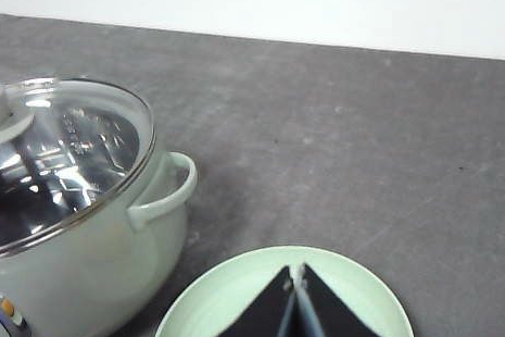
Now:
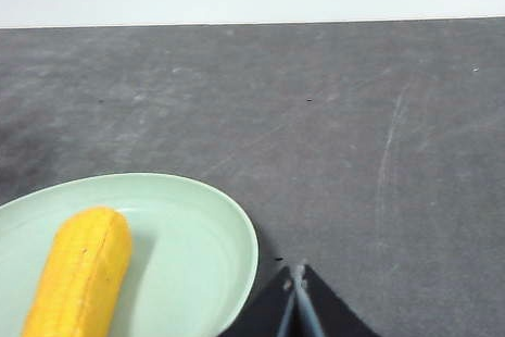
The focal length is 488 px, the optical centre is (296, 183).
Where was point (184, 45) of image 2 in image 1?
[345, 74]
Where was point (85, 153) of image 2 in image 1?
[268, 202]
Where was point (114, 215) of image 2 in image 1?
hidden
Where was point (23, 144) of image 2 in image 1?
[219, 182]
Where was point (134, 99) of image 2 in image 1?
[303, 142]
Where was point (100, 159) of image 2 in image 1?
[280, 210]
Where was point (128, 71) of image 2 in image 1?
[297, 104]
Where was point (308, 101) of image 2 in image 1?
[461, 170]
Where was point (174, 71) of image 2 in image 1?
[337, 110]
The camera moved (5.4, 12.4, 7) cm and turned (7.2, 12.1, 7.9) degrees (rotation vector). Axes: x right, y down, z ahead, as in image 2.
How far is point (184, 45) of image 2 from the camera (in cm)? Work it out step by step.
Match in image 1: (345, 74)
Lens distortion: small
With the camera's turn undone = (345, 74) rotated by (-7.2, -12.1, -7.9) degrees = (231, 138)
Shift in y = 138 − 45 = 93 px
Pixels from centre = 138 − 183 = -45 px
Depth = (focal length × move down − pixels from centre × move ahead) ÷ shift = (488 × 12.4 − (-45) × 7) ÷ 93 = (6051.2 − (-315)) ÷ 93 = 6366.2 ÷ 93 = 68.5 cm
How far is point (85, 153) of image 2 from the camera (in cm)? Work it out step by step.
Match in image 1: (268, 202)
Lens distortion: small
With the camera's turn undone = (268, 202) rotated by (-7.2, -12.1, -7.9) degrees = (168, 277)
Shift in y = 277 − 153 = 124 px
Pixels from centre = 277 − 183 = 94 px
Depth = (focal length × move down − pixels from centre × move ahead) ÷ shift = (488 × 12.4 − 94 × 7) ÷ 124 = (6051.2 − 658) ÷ 124 = 5393.2 ÷ 124 = 43.5 cm
